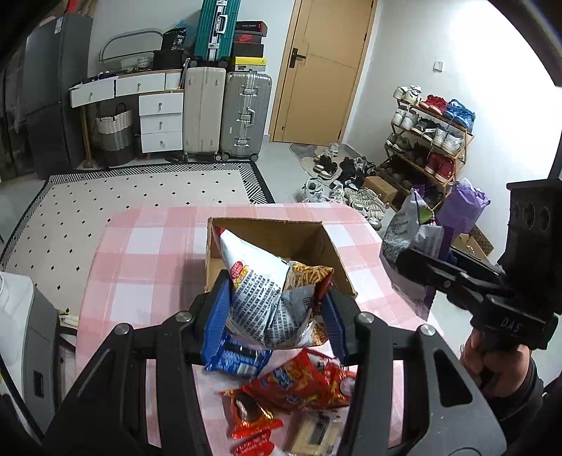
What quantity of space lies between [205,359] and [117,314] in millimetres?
429

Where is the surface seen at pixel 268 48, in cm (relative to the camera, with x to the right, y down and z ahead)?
(-9.4, -208.1, 202.9)

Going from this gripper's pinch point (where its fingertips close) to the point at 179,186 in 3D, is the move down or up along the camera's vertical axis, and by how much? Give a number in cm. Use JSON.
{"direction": "up", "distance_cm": 33.0}

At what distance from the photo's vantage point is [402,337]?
0.221 ft

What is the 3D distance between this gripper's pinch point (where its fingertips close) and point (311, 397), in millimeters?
281

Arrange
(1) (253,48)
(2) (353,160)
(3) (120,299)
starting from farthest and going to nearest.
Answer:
1. (2) (353,160)
2. (1) (253,48)
3. (3) (120,299)

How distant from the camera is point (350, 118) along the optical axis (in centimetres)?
277.0

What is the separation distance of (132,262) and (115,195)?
4.868ft

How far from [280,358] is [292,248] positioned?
0.267 meters

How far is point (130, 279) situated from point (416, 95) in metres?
2.472

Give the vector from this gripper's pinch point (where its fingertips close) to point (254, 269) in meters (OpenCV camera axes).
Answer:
(-0.012, -0.005, -0.007)

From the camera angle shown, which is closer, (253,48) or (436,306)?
(436,306)

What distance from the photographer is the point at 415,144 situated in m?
1.752

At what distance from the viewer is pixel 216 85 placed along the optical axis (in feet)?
5.734

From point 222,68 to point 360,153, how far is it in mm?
2056

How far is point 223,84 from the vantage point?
1763mm

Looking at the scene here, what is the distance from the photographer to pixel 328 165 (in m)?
2.326

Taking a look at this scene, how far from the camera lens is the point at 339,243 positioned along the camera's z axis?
641 mm

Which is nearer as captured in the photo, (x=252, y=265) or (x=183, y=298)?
(x=252, y=265)

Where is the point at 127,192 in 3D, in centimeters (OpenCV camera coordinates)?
(-128.7, -23.8, 154.5)

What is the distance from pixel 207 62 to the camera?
1648 millimetres

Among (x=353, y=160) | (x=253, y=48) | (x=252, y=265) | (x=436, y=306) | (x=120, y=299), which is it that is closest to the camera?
(x=252, y=265)

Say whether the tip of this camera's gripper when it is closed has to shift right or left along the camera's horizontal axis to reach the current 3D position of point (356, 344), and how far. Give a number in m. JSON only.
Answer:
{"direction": "right", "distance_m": 0.031}

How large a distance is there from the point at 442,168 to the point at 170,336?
2.099m

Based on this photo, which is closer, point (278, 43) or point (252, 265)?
point (252, 265)

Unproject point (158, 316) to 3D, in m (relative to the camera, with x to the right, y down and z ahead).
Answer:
(-0.237, 0.196, 0.358)

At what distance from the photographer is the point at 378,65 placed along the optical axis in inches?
83.97
